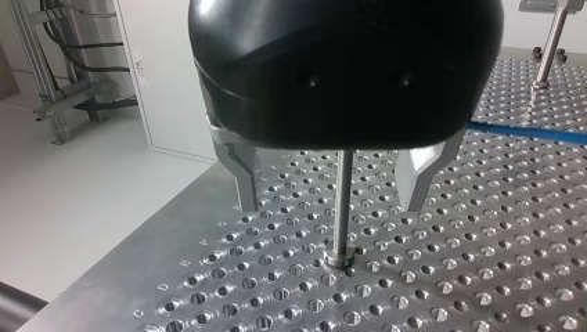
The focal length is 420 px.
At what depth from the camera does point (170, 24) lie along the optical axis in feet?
4.59

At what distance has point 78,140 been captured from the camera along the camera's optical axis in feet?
6.08

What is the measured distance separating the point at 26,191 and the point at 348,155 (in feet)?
5.46

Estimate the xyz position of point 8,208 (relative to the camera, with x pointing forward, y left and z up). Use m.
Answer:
(1.450, 0.990, -0.113)

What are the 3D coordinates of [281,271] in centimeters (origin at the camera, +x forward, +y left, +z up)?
(24.6, 0.9, -5.6)

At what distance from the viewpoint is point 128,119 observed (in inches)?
79.67

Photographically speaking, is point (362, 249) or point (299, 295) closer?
point (299, 295)

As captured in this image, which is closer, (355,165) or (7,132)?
(355,165)

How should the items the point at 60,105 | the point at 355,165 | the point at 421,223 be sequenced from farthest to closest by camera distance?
the point at 60,105, the point at 355,165, the point at 421,223

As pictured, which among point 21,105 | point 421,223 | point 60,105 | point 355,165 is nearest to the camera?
point 421,223

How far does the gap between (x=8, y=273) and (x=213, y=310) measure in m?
1.26

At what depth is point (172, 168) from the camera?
5.433ft

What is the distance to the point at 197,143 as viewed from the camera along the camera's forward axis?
1.65 metres

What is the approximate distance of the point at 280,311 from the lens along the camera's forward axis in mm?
222

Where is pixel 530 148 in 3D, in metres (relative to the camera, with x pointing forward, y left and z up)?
(0.368, -0.204, 0.023)

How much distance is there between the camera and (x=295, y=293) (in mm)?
232

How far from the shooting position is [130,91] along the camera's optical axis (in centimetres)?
191.6

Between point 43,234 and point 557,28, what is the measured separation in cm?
144.2

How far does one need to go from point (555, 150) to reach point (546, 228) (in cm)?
11.8

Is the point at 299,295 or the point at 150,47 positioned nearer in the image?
the point at 299,295

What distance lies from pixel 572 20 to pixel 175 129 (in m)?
1.32

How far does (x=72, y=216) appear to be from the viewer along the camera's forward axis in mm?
1415

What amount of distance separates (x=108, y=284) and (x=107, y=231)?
121.9 centimetres
